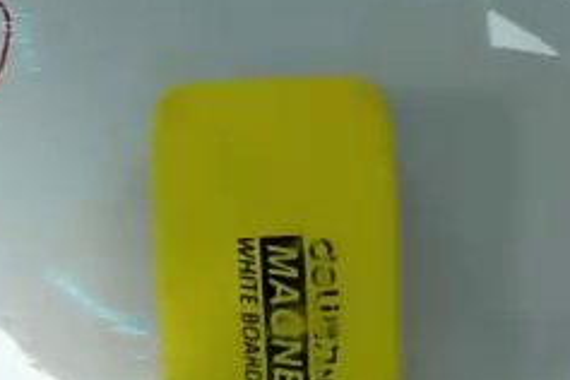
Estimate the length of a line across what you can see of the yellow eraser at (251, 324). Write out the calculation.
True span ≈ 4.4 cm
Edge pixels: (162, 324), (398, 324)
Span in the image = 398 − 162 = 236 px
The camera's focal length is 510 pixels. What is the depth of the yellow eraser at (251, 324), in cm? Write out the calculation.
Distance = focal length × true span / span in the image = 510 × 4.4 / 236 = 9.5 cm
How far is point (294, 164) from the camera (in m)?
0.09
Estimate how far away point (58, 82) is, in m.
0.13
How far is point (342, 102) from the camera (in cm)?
9.6
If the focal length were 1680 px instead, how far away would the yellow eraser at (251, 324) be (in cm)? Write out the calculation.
Distance = focal length × true span / span in the image = 1680 × 4.4 / 236 = 31.3 cm
